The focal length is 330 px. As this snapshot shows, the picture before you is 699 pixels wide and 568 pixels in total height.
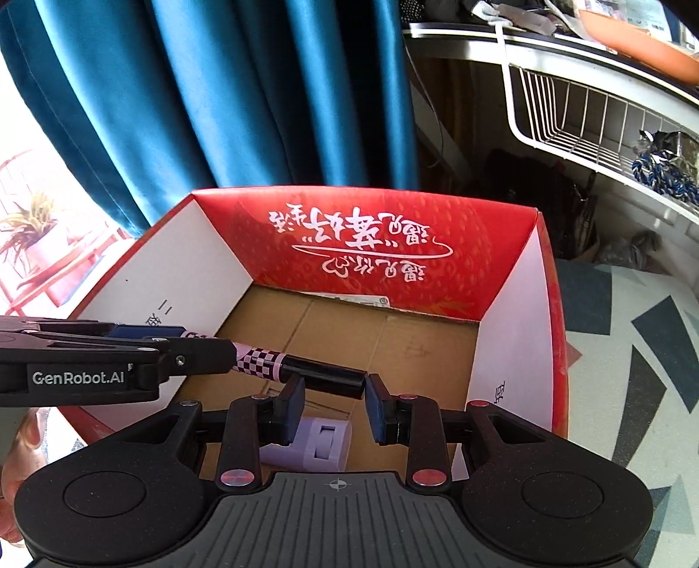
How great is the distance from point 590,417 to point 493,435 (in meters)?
0.23

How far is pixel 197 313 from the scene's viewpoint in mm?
294

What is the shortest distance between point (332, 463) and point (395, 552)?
0.593 ft

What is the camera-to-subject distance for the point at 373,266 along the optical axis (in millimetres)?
272

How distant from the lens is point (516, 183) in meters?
0.58

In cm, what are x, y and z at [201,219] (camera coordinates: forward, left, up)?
(30.1, 13.5, 8.6)

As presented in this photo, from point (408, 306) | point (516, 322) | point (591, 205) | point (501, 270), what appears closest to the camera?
point (516, 322)

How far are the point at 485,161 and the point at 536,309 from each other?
0.63 m

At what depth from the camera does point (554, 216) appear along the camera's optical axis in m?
0.54

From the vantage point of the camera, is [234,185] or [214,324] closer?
[214,324]

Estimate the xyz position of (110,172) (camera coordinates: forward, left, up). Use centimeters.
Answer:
(40.2, 36.4, 21.4)

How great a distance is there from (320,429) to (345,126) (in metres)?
0.29

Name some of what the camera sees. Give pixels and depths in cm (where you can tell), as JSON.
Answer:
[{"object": "slim tube", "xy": [302, 372]}, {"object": "lilac case", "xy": [315, 441], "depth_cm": 21.5}, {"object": "bench", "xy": [633, 349]}]

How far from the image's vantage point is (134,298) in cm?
24.3

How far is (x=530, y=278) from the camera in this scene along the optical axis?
175mm

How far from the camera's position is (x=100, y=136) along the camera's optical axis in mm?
297

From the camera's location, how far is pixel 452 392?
0.25 m

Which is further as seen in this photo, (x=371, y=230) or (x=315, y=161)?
(x=315, y=161)
